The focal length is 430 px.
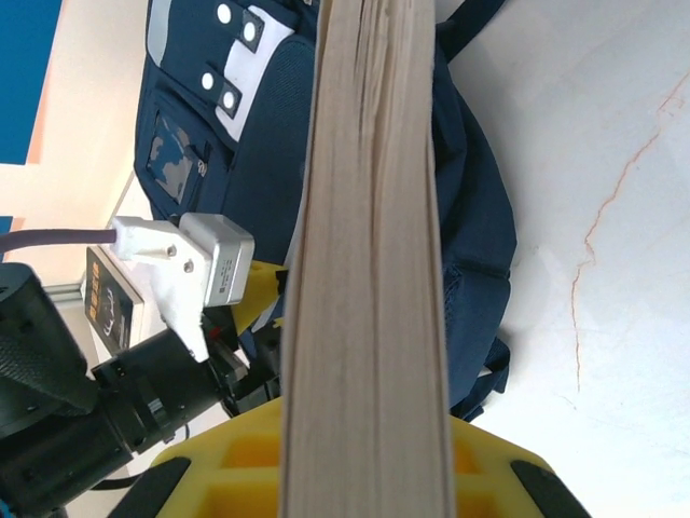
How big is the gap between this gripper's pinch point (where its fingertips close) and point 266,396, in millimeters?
172

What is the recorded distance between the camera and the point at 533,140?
0.826ft

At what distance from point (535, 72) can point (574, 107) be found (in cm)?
3.2

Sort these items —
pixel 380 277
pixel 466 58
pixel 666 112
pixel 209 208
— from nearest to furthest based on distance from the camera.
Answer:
pixel 380 277 → pixel 666 112 → pixel 466 58 → pixel 209 208

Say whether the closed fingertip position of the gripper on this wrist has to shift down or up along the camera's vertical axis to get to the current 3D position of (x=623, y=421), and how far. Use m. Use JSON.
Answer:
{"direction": "down", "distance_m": 0.055}

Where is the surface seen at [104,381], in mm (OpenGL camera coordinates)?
(-131, -67, -230)

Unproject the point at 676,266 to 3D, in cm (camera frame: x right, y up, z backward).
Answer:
(16.7, -0.3, -21.0)

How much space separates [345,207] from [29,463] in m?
0.23

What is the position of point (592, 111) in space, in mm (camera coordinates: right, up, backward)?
(137, 81, -230)

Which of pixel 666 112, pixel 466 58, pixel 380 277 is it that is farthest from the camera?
pixel 466 58

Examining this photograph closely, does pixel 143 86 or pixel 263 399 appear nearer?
pixel 263 399

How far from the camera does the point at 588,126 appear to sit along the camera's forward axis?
232 millimetres

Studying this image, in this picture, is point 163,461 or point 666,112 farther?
point 666,112

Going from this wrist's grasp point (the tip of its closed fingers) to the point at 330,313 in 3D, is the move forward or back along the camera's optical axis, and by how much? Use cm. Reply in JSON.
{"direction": "back", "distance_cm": 3.5}

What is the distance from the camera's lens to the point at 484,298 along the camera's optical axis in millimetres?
230

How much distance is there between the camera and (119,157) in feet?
2.11

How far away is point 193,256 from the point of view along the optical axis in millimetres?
213

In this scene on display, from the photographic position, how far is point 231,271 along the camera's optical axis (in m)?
0.23

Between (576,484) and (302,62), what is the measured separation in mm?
323

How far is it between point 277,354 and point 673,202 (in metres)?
0.22

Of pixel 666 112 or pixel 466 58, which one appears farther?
pixel 466 58

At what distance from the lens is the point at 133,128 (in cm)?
60.8

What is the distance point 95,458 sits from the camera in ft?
0.71

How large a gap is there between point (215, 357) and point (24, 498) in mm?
105

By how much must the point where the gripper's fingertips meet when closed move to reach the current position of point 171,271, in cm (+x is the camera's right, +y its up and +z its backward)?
(-9.1, 2.7, -12.8)

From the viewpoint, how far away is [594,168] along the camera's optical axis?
0.758ft

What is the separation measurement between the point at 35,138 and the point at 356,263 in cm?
66.2
